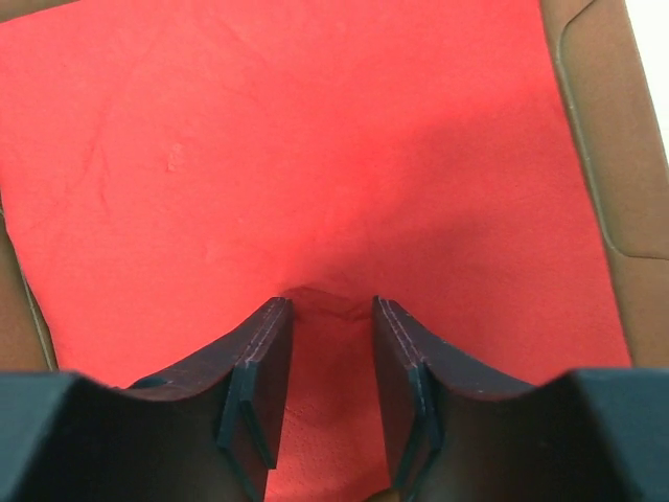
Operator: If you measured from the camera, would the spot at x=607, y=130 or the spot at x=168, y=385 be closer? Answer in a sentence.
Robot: Between the spot at x=607, y=130 and the spot at x=168, y=385, the one that comes first in depth is the spot at x=168, y=385.
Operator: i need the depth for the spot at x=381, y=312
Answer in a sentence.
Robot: The depth of the spot at x=381, y=312 is 0.13 m.
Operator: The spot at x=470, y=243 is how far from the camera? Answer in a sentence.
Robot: The scene depth at the spot at x=470, y=243 is 0.15 m.
